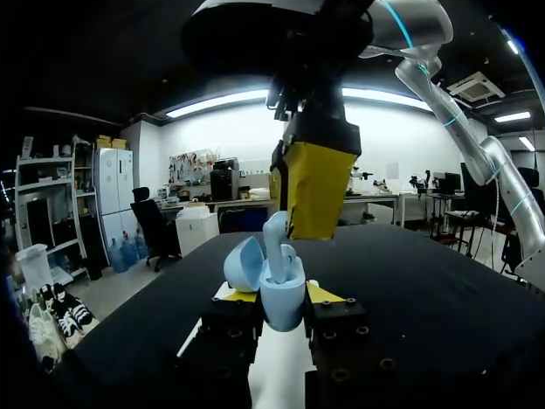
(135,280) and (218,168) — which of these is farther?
(218,168)

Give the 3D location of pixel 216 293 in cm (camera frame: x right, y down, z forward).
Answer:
(-9.6, 14.6, 27.2)

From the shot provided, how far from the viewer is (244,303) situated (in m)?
0.080

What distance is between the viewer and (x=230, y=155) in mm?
3147

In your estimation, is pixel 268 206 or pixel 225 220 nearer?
pixel 225 220

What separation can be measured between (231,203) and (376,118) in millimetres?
2996

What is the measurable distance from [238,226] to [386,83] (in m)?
3.533

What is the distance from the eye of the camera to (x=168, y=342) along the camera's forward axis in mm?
148

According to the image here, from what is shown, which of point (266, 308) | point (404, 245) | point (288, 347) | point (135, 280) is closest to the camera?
point (266, 308)

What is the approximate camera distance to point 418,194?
2209mm

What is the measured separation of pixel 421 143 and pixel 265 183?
10.572 feet

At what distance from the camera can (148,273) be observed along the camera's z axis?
1908 mm

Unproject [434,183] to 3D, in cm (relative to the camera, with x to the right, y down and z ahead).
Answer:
(292.1, -44.4, 237.3)

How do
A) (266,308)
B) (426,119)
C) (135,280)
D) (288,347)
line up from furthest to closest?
1. (426,119)
2. (135,280)
3. (288,347)
4. (266,308)

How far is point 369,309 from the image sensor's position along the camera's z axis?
0.190 meters

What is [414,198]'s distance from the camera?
108.96 inches

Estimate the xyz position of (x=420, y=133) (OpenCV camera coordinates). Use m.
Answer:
(2.976, -1.527, 2.656)

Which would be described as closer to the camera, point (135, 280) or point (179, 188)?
point (135, 280)

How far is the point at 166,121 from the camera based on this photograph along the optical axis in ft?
10.797

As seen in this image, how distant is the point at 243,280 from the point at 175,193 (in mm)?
3624

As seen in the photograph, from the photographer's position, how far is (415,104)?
7.771 feet

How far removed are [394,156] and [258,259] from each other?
11.780 feet

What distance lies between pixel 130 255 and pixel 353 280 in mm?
2982
